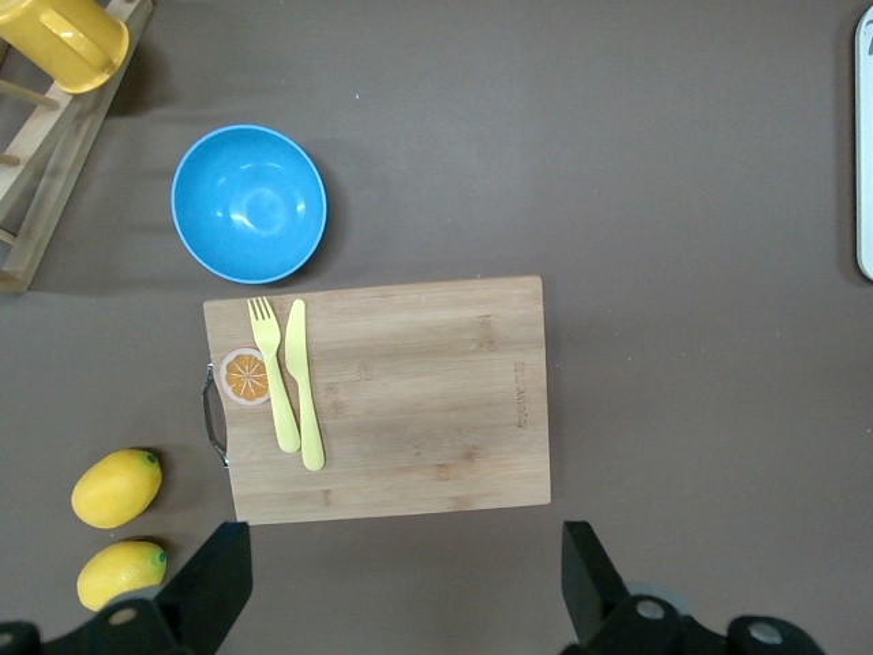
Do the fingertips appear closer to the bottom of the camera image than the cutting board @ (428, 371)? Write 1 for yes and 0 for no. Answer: 1
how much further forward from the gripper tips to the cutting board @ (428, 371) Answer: approximately 0.361 m
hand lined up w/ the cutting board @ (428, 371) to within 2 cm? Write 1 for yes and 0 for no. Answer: 1
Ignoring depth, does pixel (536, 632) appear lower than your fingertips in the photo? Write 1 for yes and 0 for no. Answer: 1
